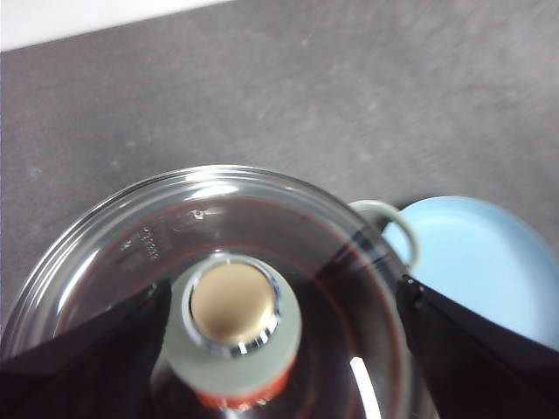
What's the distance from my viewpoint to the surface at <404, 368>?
~243 mm
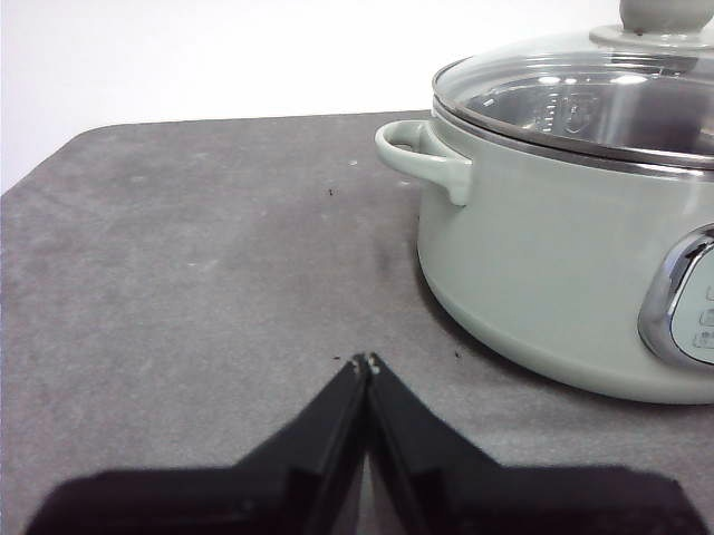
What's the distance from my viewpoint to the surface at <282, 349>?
~319 mm
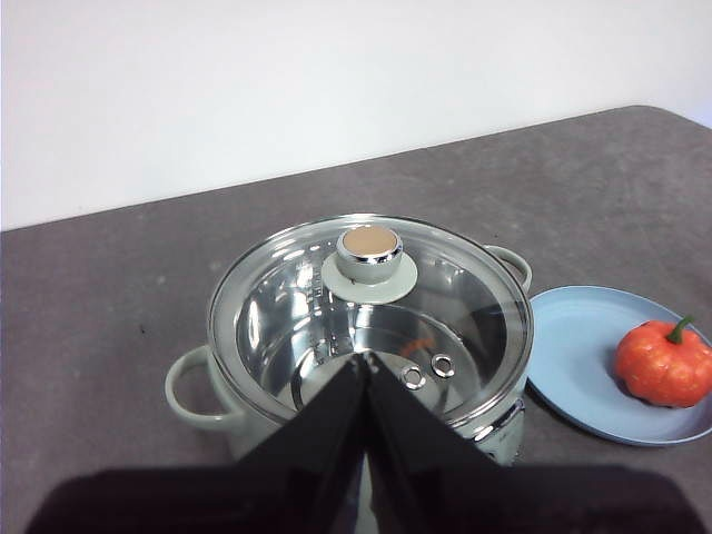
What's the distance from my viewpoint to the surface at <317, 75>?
~748 mm
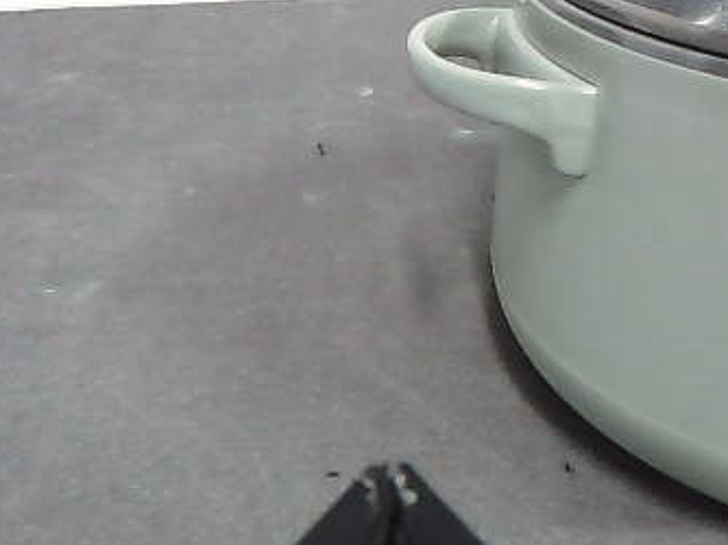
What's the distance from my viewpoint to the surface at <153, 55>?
~654 mm
